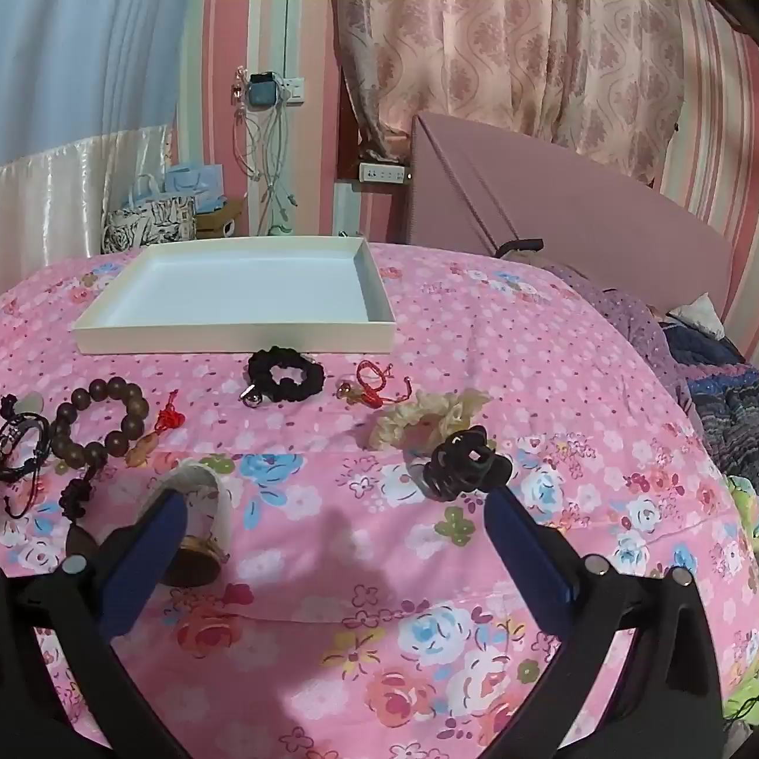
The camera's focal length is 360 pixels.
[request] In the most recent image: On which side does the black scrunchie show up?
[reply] left
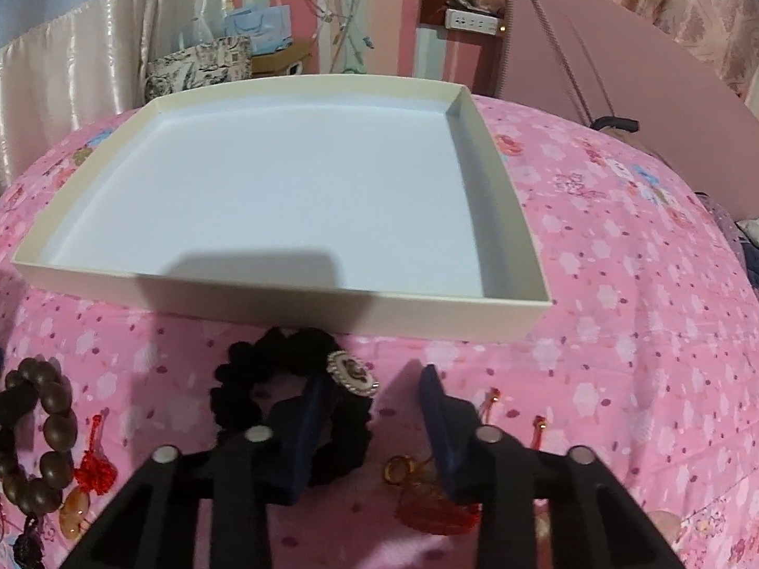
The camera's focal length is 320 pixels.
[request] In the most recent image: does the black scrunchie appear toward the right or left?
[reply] left
